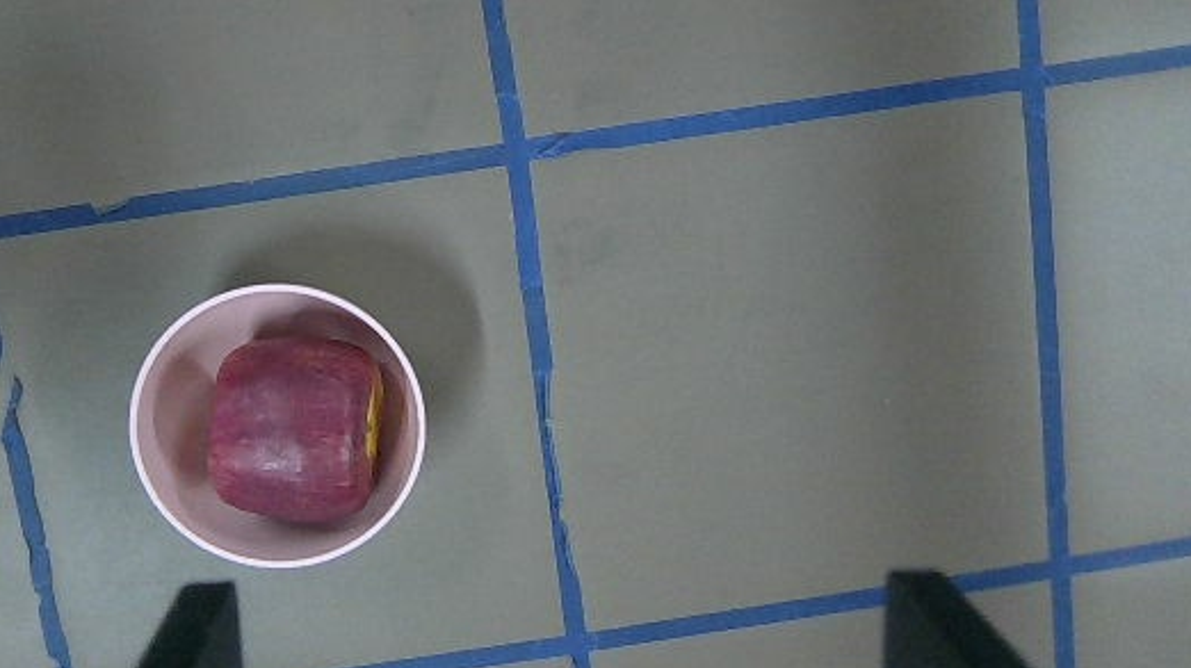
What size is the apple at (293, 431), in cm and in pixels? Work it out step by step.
Real size ≈ 7.4 cm
Opposite edges: (284, 520), (304, 337)
Apparent size = √((304 − 284)² + (520 − 337)²) = 184 px
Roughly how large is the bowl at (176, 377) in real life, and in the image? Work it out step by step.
Real size ≈ 11.9 cm
Opposite edges: (131, 426), (423, 426)
Apparent size = 423 − 131 = 292 px
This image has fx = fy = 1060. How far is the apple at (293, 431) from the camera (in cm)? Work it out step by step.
Distance from the camera = focal length × real size ÷ apparent size = 1060 × 7.4 ÷ 184 = 42.6 cm
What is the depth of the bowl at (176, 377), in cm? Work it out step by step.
Distance from the camera = focal length × real size ÷ apparent size = 1060 × 11.9 ÷ 292 = 43.2 cm
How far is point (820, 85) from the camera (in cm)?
47.2
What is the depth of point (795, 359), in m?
0.49
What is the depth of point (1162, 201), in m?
0.48
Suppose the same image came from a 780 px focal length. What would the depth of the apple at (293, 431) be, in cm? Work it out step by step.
Distance from the camera = focal length × real size ÷ apparent size = 780 × 7.4 ÷ 184 = 31.4 cm
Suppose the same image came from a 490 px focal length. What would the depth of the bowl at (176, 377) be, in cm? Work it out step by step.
Distance from the camera = focal length × real size ÷ apparent size = 490 × 11.9 ÷ 292 = 20.0 cm
